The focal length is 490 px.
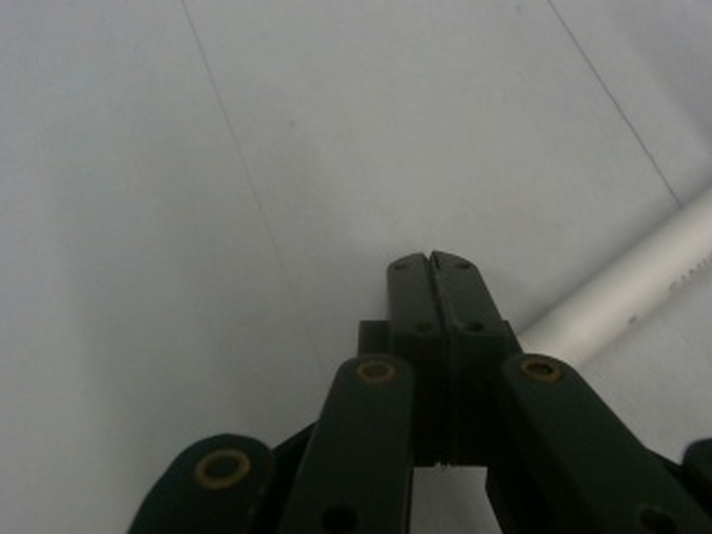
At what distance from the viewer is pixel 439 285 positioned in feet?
0.284

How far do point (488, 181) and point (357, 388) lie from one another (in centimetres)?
7.1

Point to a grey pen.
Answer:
(690, 256)

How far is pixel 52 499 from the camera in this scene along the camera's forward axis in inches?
4.55

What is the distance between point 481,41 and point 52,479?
0.151m

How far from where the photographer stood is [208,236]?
124mm

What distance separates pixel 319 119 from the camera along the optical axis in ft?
0.417

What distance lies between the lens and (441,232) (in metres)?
0.115

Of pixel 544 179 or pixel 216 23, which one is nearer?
pixel 544 179

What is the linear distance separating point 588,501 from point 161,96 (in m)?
0.137

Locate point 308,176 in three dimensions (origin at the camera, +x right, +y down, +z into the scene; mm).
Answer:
(-12, -23, 124)

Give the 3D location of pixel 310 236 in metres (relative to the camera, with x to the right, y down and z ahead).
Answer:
(-0.011, -0.007, 0.120)

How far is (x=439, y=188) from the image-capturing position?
0.118m

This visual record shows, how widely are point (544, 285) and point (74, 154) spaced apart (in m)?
0.128

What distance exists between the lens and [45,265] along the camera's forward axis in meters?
0.130

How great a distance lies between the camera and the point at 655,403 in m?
0.099

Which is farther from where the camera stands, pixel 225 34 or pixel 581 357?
pixel 225 34

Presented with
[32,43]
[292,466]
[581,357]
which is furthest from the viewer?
[32,43]
